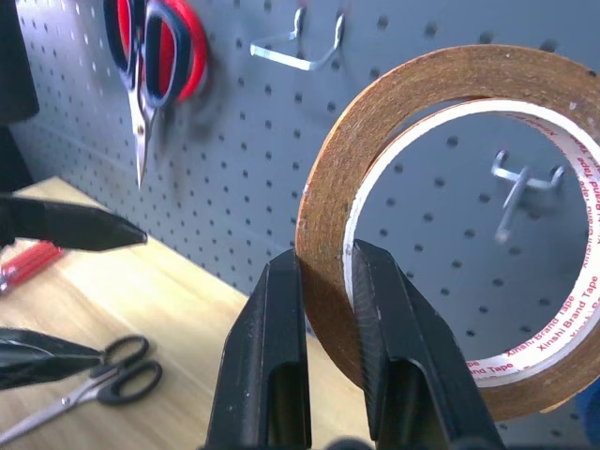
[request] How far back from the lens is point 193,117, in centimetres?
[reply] 30.6 cm.
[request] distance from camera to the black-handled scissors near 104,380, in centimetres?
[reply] 31.7 cm.
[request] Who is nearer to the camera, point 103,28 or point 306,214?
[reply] Point 306,214.
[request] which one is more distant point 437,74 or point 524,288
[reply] Point 524,288.
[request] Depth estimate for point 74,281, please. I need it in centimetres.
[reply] 40.6 cm.
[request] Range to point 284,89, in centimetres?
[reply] 24.0 cm.
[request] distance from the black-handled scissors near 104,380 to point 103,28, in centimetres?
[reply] 30.6 cm.
